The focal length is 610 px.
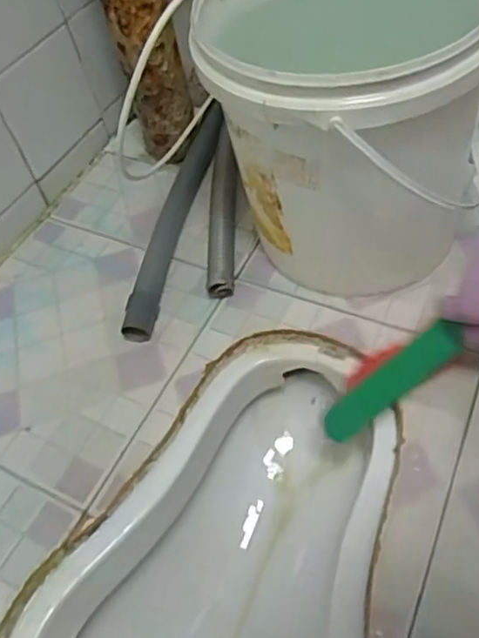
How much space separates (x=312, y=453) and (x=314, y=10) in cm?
50.0

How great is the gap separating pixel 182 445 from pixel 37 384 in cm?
17.5

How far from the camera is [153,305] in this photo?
2.357 ft

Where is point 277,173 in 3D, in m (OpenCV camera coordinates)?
(0.037, -0.141, 0.567)

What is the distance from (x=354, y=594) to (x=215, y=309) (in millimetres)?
320

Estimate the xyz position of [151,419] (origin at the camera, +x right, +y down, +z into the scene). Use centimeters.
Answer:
(-8.8, 9.7, 65.7)

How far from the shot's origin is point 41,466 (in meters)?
0.65

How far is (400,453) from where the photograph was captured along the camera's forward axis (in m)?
0.59

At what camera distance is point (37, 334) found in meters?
0.74

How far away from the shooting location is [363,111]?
0.46 meters

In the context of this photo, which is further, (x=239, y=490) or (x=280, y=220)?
(x=239, y=490)

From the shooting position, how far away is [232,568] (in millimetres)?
721

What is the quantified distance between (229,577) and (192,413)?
7.52 inches

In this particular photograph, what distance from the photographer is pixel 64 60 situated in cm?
80.6

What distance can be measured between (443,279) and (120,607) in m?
0.48

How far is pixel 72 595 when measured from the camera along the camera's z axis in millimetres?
591

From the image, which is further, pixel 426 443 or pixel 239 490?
pixel 239 490

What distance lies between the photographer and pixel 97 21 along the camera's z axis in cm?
80.3

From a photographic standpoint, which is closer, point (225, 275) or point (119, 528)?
point (119, 528)

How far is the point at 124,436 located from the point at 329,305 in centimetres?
26.0

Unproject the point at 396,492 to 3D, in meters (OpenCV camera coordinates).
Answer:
(0.143, 0.150, 0.572)
